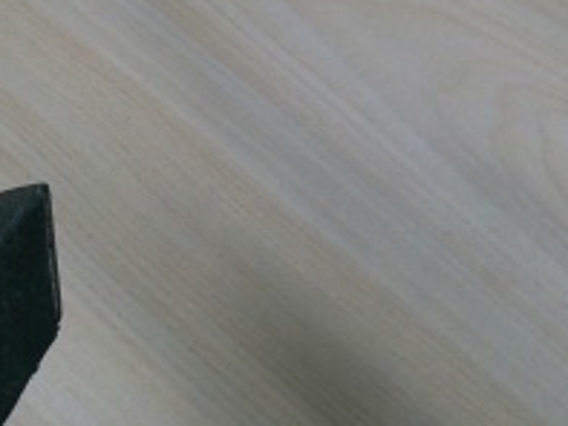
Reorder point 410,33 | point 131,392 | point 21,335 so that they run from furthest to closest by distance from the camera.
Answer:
point 410,33 → point 131,392 → point 21,335

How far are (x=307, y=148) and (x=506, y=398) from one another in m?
0.082

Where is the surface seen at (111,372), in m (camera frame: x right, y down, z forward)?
(-0.043, 0.040, 0.158)

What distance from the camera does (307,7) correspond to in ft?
0.604

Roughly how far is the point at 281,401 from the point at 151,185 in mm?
66

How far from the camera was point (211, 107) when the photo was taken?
6.90 inches

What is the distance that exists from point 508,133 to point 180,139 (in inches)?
3.65

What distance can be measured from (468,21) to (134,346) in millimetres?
133

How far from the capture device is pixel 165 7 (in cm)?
18.2

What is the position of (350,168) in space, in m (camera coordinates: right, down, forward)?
(0.018, -0.012, 0.174)

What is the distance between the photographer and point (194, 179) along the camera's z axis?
170 mm

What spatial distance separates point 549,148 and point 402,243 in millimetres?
52

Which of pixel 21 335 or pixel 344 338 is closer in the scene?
pixel 21 335

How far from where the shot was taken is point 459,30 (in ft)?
0.608

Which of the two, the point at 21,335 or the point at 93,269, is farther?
the point at 93,269

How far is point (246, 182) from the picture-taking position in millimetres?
171

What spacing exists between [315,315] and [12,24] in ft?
0.395

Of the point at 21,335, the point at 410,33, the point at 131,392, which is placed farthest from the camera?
the point at 410,33

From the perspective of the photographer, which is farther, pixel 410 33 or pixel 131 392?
pixel 410 33

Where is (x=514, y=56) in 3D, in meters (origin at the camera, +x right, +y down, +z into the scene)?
(0.068, -0.046, 0.184)

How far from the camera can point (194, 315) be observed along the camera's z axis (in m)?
0.162

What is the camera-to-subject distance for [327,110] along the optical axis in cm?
17.7

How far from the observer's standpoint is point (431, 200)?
0.567 feet
